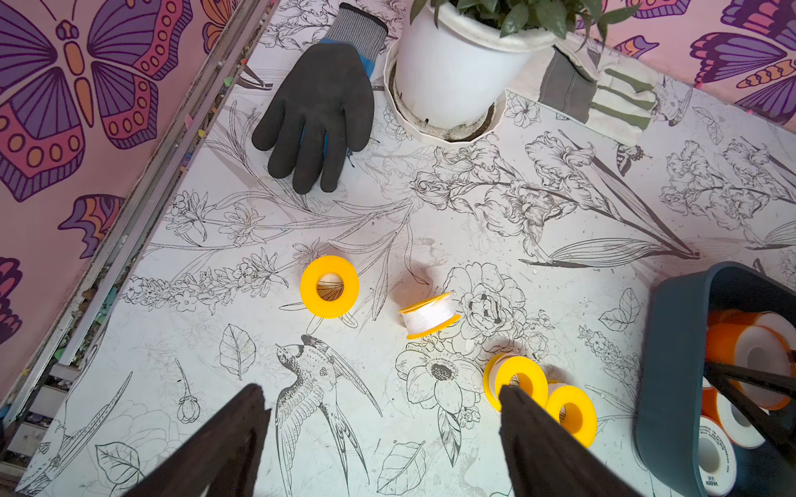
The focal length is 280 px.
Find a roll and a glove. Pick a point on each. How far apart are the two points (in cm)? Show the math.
Roll: pixel (717, 461), depth ≈ 29.4 cm
Glove: pixel (316, 121), depth ≈ 31.7 cm
Offset in the image plane ≈ 54.9 cm
Depth offset = 31.7 - 29.4 = 2.3 cm
Distance = √(offset in the image plane² + depth offset²) = √(54.9² + 2.3²) = 54.9 cm
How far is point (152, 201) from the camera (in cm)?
30.7
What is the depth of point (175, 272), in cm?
28.5
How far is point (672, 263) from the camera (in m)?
0.38
